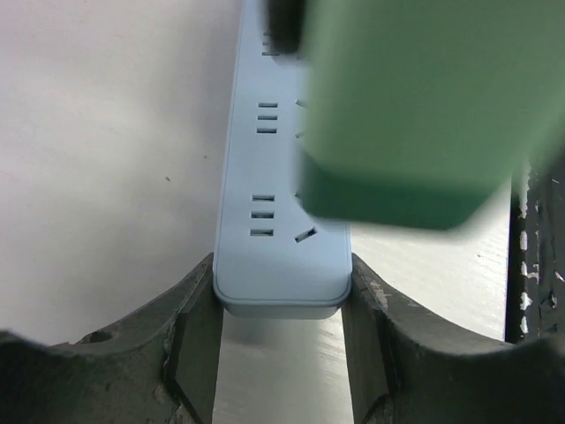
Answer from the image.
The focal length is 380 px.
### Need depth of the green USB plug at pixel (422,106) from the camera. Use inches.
1.4 inches.

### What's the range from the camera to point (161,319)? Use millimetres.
85 millimetres.

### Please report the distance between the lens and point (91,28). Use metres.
0.194 metres.

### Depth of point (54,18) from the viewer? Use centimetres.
19.2 centimetres.

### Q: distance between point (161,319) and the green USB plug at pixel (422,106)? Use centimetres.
7.2 centimetres.

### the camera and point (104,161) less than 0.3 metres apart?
Yes.

